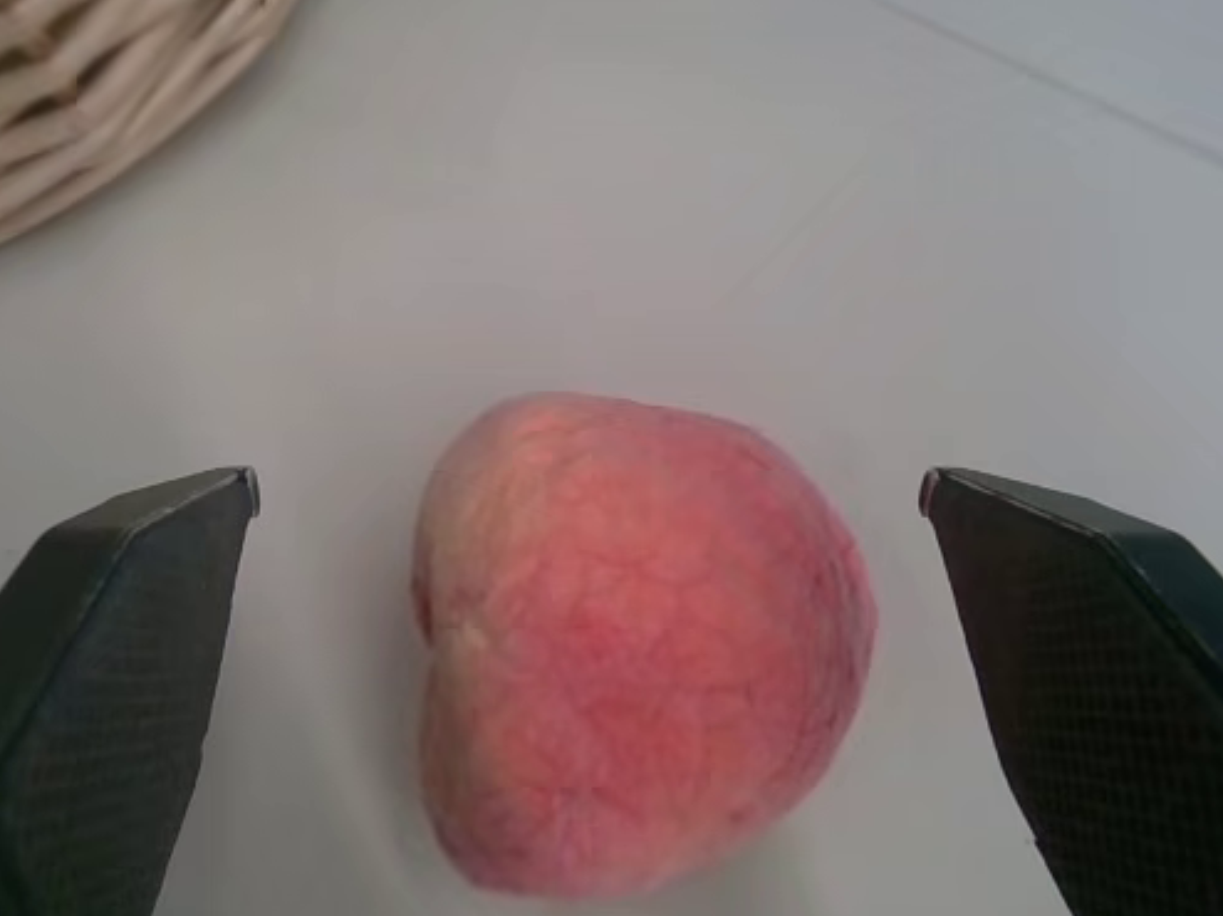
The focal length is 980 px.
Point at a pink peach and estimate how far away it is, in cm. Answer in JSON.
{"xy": [627, 644], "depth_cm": 9.5}
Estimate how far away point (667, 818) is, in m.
0.095
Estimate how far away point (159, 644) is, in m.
0.075
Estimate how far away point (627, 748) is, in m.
0.094
